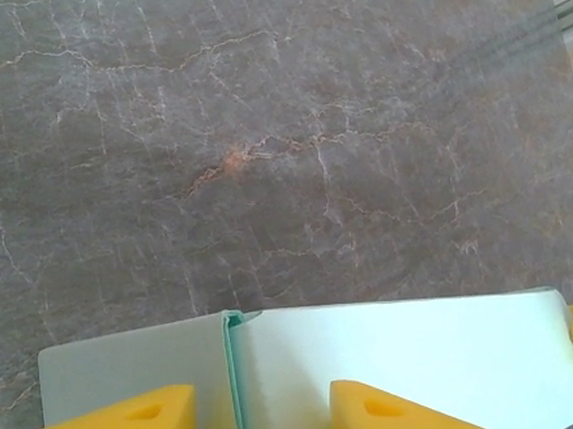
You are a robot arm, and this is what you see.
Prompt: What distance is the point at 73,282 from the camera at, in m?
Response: 0.173m

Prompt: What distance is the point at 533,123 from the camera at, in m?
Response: 0.525m

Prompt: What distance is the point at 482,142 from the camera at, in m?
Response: 0.431m

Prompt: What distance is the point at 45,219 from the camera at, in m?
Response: 0.172m

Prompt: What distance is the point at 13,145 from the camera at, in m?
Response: 0.170m

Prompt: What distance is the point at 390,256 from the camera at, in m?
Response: 0.303m

